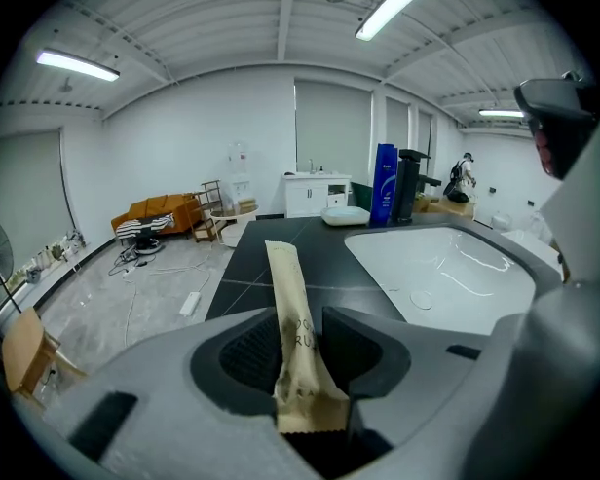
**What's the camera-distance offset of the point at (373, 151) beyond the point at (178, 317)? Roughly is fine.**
1.7 m farther.

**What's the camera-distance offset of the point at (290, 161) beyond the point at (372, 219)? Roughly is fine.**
2.0 m farther.

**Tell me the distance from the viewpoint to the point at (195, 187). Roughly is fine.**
Its depth is about 2.3 m.

